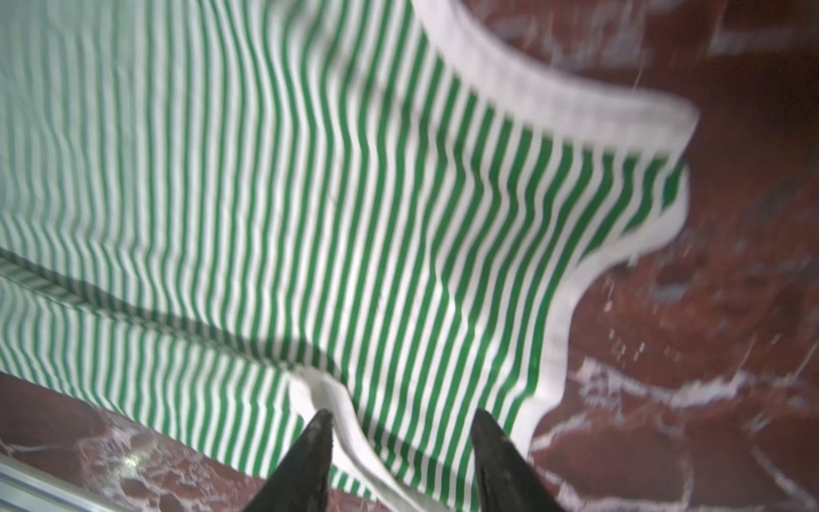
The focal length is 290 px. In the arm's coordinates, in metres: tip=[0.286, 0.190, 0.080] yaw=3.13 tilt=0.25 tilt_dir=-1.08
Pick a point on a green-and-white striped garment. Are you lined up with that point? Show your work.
Green-and-white striped garment: at (294, 182)
Spot straight below the gripper: (411, 319)
Gap right in the image ≈ -0.063 m
Gap up in the image ≈ 0.070 m
Image right, in the arm's axes = (cos(yaw), sin(yaw)) = (cos(3.13), sin(3.13)) = (-1.000, 0.012)
Image up, in the arm's axes = (-sin(yaw), cos(yaw)) = (-0.012, -1.000)
Move = gap right × image right + gap up × image up = -0.063 × (-1.000, 0.012) + 0.070 × (-0.012, -1.000) = (0.062, -0.071) m
Goal = tip + move = (0.286, 0.190) + (0.062, -0.071) = (0.348, 0.119) m
Length of the move = √(0.062² + (-0.071)²) = 0.094 m
Lined up (within 0.02 m)? 0.094 ≥ 0.02, so no
